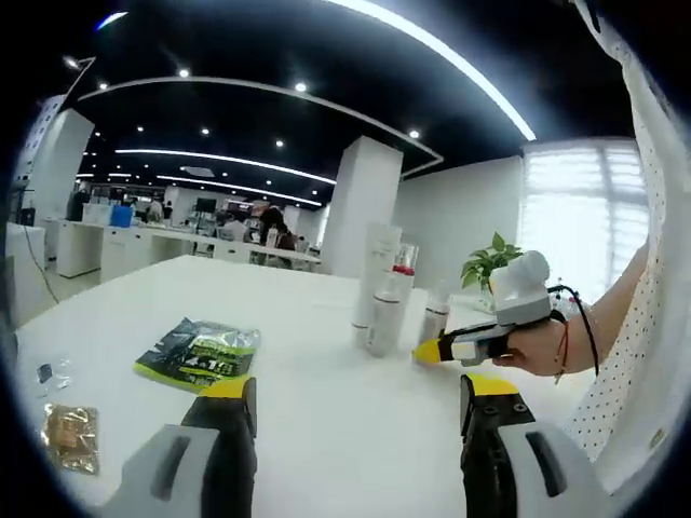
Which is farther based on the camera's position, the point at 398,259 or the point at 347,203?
the point at 347,203

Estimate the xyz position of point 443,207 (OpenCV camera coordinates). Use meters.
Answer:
(1.243, -0.939, 2.989)

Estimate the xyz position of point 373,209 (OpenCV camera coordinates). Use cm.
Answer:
(22.7, -84.1, 292.6)

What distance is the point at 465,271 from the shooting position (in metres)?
1.069

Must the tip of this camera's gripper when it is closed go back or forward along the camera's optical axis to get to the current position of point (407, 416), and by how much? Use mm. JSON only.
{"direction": "forward", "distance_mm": 53}

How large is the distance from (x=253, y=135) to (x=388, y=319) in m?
4.104

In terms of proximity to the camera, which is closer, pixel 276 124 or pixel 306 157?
pixel 276 124

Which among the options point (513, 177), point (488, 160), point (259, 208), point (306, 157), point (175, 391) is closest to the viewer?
point (175, 391)

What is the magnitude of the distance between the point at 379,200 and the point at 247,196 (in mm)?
3943

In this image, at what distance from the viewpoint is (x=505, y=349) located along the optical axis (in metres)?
0.213

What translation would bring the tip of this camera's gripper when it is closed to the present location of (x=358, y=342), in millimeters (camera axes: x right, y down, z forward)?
(7, 51, 202)

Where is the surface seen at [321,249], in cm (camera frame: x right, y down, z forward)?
(-50.9, -35.3, 333.2)

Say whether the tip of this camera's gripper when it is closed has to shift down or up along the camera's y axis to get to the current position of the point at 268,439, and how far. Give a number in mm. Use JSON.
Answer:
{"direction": "down", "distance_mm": 64}

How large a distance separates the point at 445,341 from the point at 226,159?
5221 mm

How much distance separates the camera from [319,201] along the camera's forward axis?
5.225m

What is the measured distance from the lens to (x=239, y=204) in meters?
4.512

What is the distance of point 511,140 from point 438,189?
1374 mm

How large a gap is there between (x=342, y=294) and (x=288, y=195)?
5204 mm

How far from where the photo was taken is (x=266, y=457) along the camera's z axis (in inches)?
4.01

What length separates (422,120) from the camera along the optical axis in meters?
2.173

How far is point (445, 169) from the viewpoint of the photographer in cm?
302.8

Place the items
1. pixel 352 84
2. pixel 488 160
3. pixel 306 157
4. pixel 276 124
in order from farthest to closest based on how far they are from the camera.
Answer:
1. pixel 306 157
2. pixel 276 124
3. pixel 488 160
4. pixel 352 84

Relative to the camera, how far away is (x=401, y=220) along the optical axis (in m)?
3.800

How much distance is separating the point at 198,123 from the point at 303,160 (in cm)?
221.4

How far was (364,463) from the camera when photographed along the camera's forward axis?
0.115 m

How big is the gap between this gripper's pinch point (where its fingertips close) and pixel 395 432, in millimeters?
92

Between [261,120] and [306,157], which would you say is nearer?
[261,120]
